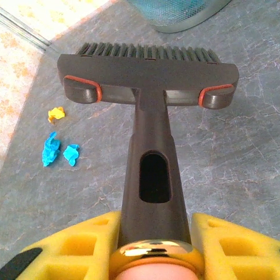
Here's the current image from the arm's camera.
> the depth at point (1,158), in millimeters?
715 mm
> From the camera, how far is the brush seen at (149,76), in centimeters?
16.2 cm
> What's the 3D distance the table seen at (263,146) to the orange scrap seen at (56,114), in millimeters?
431 mm
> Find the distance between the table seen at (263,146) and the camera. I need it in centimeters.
21.5 cm
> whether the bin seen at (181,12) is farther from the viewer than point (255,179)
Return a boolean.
True
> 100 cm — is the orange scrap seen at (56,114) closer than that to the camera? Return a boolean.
True
